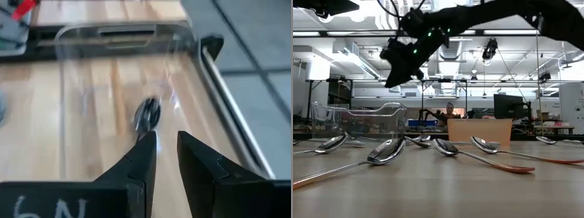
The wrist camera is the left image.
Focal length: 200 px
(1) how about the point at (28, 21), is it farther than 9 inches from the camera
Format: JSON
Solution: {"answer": true}
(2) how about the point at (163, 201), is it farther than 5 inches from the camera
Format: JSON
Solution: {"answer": true}
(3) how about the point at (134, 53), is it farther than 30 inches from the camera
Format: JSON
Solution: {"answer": false}
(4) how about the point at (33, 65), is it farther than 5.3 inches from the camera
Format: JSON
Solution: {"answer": true}
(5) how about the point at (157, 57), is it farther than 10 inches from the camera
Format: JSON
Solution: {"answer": true}
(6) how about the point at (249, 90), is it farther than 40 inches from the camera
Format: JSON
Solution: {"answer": true}
